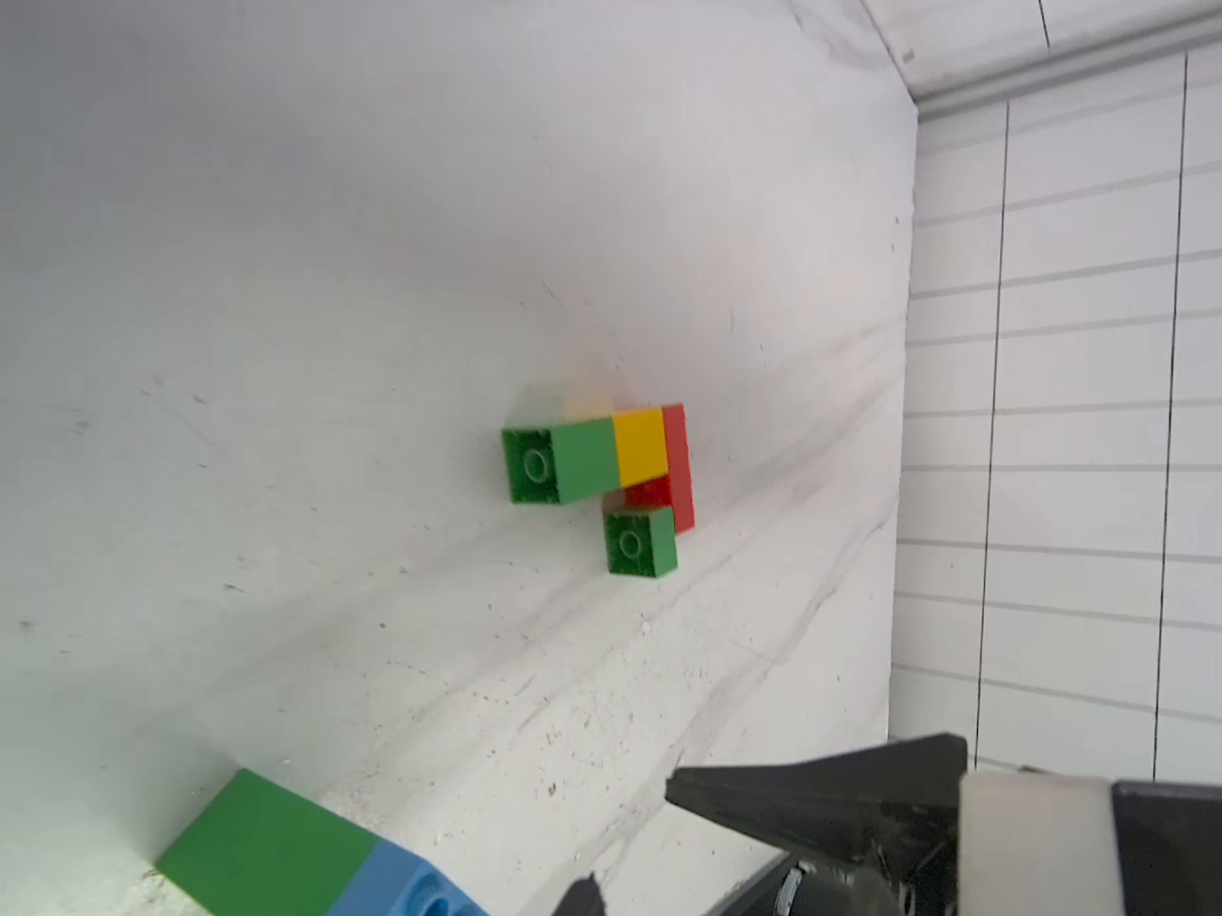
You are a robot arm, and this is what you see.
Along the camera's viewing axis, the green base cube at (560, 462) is 0.284 m out.
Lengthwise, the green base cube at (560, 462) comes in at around 0.049 m.
